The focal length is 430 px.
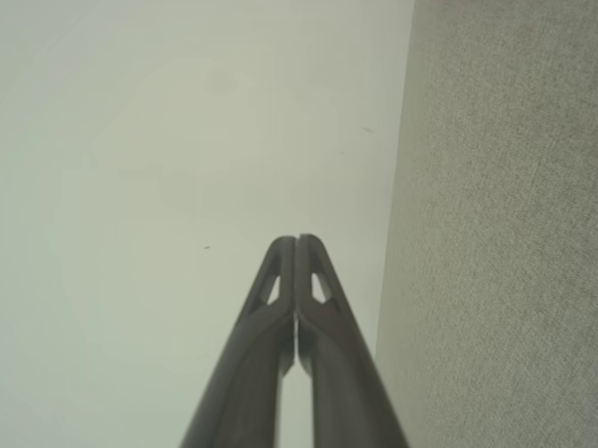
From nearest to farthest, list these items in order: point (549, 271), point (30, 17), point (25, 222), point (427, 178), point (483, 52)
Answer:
point (549, 271) < point (483, 52) < point (427, 178) < point (30, 17) < point (25, 222)

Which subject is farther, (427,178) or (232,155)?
(232,155)

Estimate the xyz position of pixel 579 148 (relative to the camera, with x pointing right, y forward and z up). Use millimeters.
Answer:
(115, 172, 31)

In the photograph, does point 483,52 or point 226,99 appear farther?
point 226,99

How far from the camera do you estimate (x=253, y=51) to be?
1.660 ft

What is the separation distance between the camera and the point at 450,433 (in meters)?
0.298

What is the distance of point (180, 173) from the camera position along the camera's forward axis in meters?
0.547

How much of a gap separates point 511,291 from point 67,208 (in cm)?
51.9

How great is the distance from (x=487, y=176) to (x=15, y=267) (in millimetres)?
578

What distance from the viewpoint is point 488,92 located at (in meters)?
0.247

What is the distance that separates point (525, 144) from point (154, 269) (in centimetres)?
50.2

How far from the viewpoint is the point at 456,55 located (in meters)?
0.295

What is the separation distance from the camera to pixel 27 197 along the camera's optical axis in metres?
0.536

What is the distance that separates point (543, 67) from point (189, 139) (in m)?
0.419

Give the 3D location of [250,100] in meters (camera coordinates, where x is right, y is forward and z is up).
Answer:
(-0.058, 0.524, 0.149)

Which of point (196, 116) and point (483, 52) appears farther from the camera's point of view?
point (196, 116)

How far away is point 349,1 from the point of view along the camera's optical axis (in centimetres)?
50.6

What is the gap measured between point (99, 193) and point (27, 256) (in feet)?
0.427

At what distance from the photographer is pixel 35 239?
0.554 m

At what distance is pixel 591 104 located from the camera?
0.543 ft

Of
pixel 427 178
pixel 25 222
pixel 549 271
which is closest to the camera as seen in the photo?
pixel 549 271

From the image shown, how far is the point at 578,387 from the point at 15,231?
607 millimetres

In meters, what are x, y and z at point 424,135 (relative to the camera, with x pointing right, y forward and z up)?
(0.106, 0.363, 0.075)
